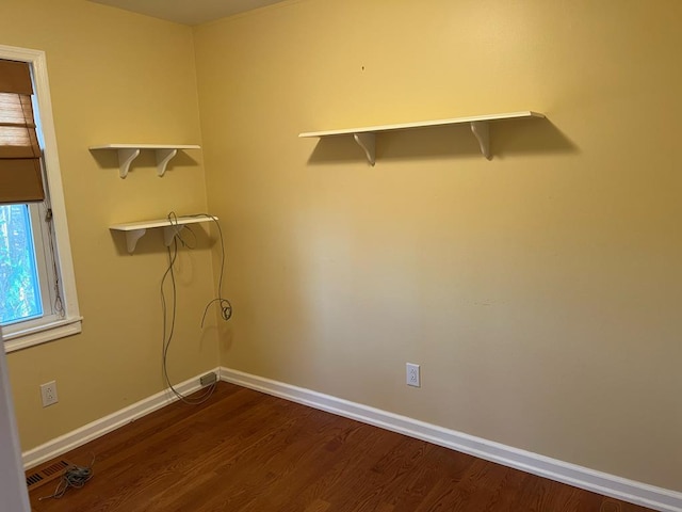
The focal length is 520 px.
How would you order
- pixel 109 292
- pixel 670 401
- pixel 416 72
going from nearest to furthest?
pixel 670 401, pixel 416 72, pixel 109 292

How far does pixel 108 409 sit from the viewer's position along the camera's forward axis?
2.90 meters

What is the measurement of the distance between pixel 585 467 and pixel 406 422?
0.87 meters

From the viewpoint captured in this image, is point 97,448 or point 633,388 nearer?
point 633,388

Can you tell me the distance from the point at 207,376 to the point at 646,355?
2546 millimetres

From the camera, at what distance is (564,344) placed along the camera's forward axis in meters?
2.23

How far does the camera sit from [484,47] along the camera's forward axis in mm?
2232

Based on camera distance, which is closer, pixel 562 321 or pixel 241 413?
pixel 562 321

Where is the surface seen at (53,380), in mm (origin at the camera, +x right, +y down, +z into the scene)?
(-1453, 628, 2631)

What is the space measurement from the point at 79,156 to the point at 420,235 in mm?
1779

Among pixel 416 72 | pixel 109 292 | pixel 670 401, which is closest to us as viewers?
pixel 670 401

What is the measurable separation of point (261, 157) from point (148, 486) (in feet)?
5.98

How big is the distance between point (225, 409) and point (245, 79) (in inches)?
76.9

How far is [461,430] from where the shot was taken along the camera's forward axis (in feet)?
8.45

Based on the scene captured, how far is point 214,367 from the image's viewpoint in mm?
3533

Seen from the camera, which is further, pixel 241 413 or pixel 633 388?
pixel 241 413

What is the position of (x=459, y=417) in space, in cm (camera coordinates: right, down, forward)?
(59, 80, 257)

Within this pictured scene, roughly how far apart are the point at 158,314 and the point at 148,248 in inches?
16.0

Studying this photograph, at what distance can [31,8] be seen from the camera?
7.97 ft

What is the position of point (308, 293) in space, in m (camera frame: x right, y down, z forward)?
(-0.19, 0.22, 3.03)

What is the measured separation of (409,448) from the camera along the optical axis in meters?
2.62

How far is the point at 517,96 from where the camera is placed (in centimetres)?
219

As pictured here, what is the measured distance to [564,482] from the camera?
2.29m
